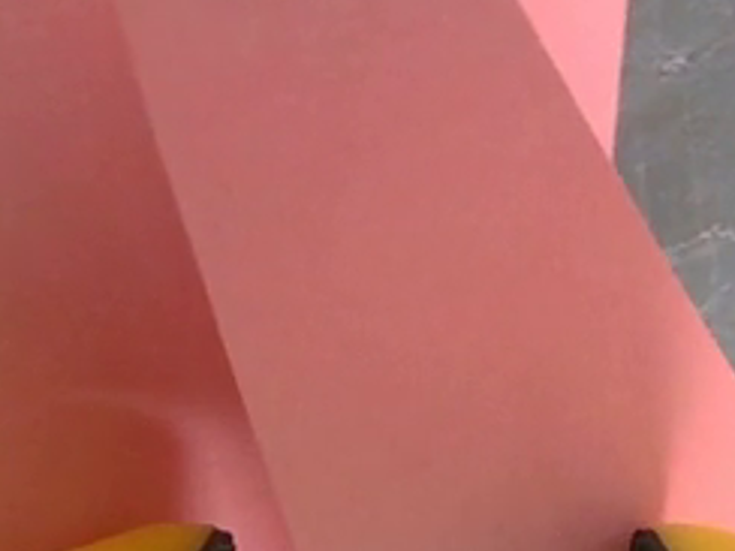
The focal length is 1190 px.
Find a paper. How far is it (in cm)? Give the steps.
Position in the image: (486, 389)
Edges: (270, 461), (649, 233)
Size in the image = √((649 − 270)² + (461 − 233)²) = 442 px
Real size ≈ 3.3 cm
Distance = focal length × real size ÷ size in the image = 1190 × 3.3 ÷ 442 = 8.9 cm
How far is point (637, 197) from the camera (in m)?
0.13
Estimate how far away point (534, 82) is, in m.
0.08
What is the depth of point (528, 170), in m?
0.08
